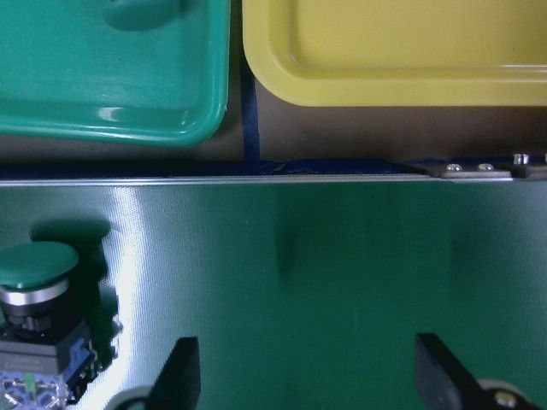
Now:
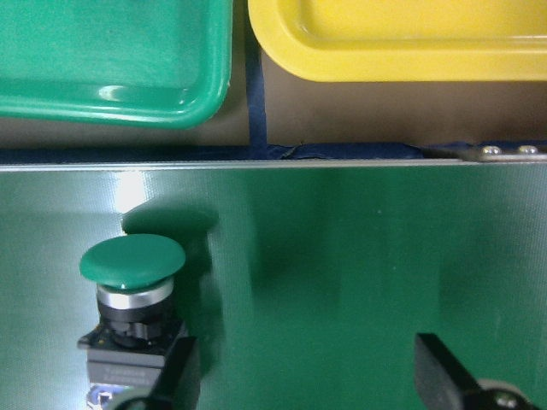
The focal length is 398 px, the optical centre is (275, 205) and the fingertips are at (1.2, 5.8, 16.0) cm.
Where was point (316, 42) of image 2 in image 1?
[304, 72]
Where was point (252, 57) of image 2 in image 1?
[247, 84]
